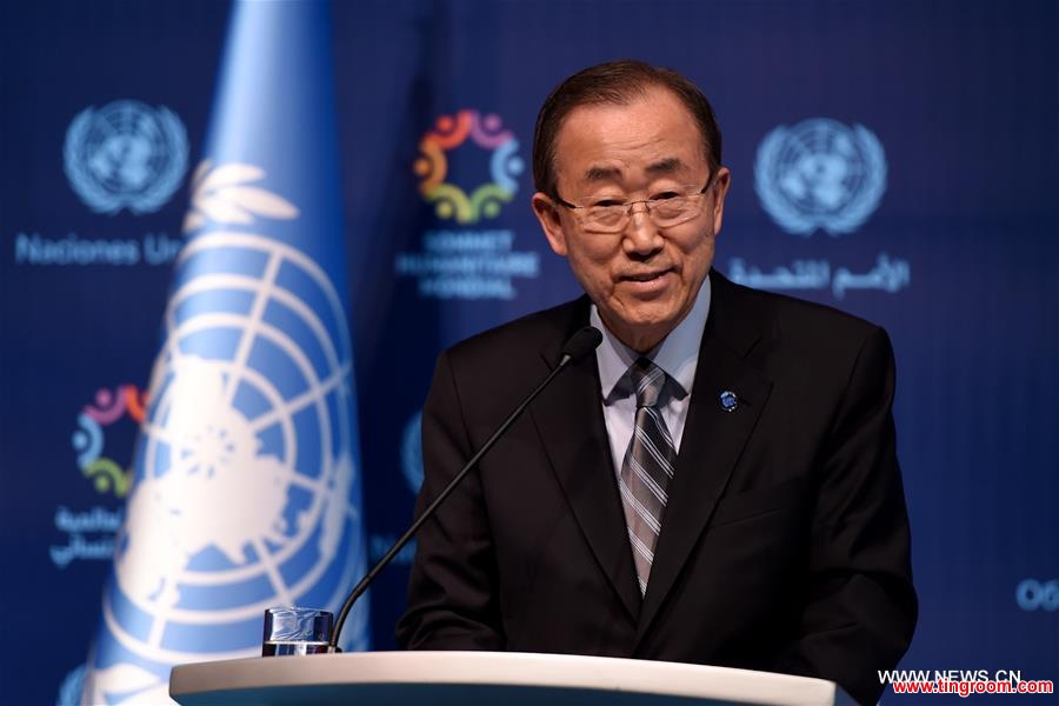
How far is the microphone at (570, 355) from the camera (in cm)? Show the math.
Edges: (595, 327), (331, 636)
True size across the line of sight: about 33.9 cm
Size in pixels = sqrt((595 - 331)^2 + (636 - 327)^2) = 406 px
Focal length: about 6540 px
Distance = focal length * true size / size in pixels = 6540 * 33.9 / 406 = 546.1 cm
